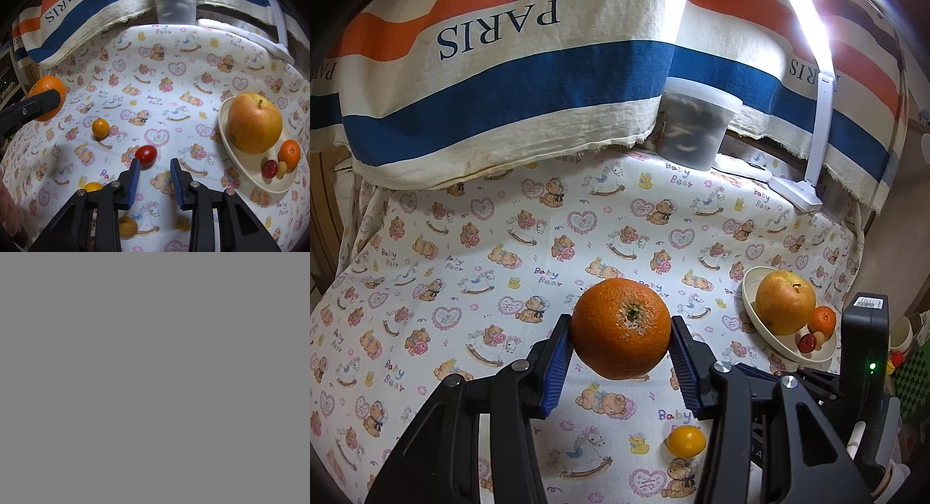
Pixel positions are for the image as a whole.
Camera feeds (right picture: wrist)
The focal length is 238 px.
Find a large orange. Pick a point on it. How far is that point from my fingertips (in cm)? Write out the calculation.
Where the fingertips would meet: at (618, 320), depth ≈ 13.1 cm
Large orange: at (621, 327), depth ≈ 9.5 cm
Forward = object depth − fingertip depth = 9.5 − 13.1 = -3.6 cm
Right of the fingertips ≈ 0.1 cm
Down from the fingertips ≈ -0.6 cm
Distance = √(forward² + right² + down²) = √((-3.6)² + 0.1² + (-0.6)²) = 3.7 cm
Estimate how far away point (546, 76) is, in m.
0.161
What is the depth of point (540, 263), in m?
0.291
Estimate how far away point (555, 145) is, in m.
0.197
